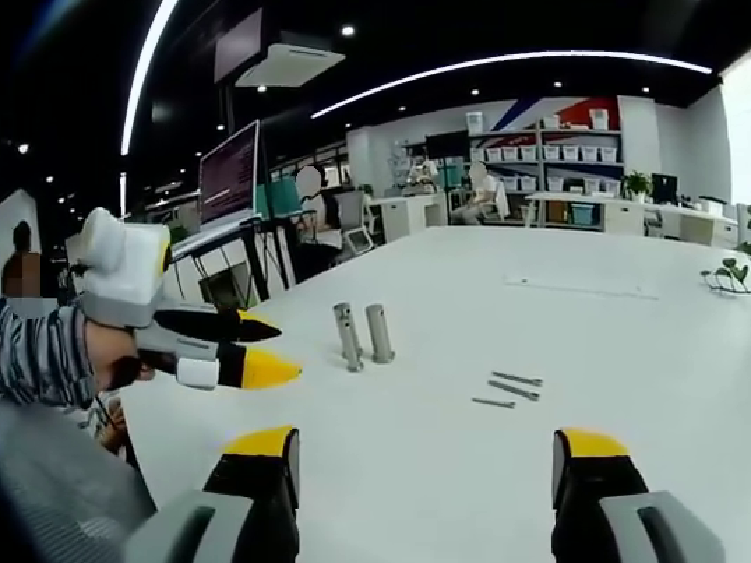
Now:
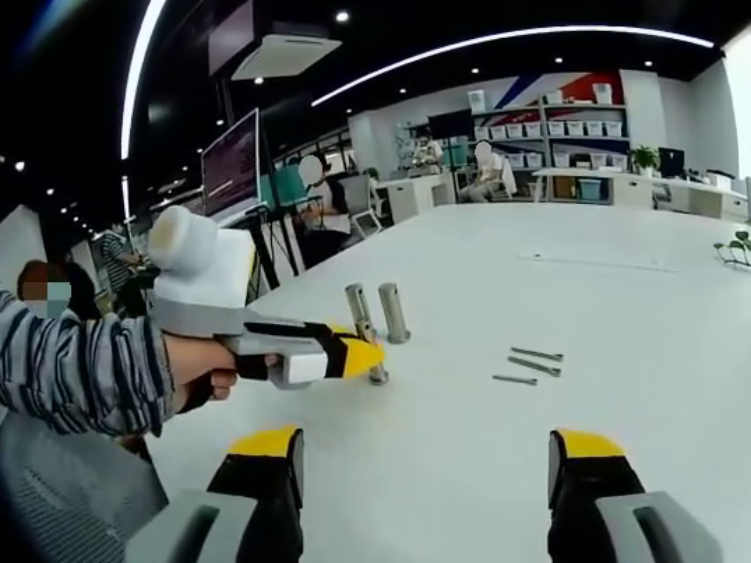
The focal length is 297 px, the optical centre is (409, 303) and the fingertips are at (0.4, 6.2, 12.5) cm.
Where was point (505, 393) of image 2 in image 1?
[484, 415]
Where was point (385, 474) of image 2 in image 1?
[367, 484]
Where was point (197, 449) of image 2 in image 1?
[178, 442]
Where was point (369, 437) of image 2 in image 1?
[354, 451]
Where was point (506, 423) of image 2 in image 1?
[483, 444]
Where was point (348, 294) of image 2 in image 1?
[336, 312]
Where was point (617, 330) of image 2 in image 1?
[598, 356]
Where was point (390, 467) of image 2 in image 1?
[371, 478]
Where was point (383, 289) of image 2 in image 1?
[369, 310]
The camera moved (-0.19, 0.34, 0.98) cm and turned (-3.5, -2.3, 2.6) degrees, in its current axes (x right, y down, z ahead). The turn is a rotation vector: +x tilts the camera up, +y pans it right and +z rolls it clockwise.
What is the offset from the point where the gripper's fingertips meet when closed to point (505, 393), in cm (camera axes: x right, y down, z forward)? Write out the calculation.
Match in image 1: (484, 415)
Lens distortion: small
Without the rotation = (484, 415) rotated by (3.5, 2.3, -2.6) degrees = (500, 392)
Shift in x = 500 − 505 = -5 px, too small to triangulate
Depth by eye ≈ 22.6 cm
Right of the camera ≈ 7.8 cm
Down from the camera ≈ 7.3 cm
Offset = (right, down, depth) − fingertips = (7.8, 7.3, 22.6) − (0.4, 6.2, 12.5) = (7.4, 1.1, 10.1) cm
Between the fingers? no
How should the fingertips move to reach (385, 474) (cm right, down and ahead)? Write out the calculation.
Match in image 1: (367, 484)
Lens distortion: too large to triangulate
Depth by eye ≈ 17.7 cm
Right of the camera ≈ -1.6 cm
Down from the camera ≈ 11.6 cm
Offset = (right, down, depth) − fingertips = (-1.6, 11.6, 17.7) − (0.4, 6.2, 12.5) = (-2.0, 5.4, 5.2) cm
Between the fingers? no
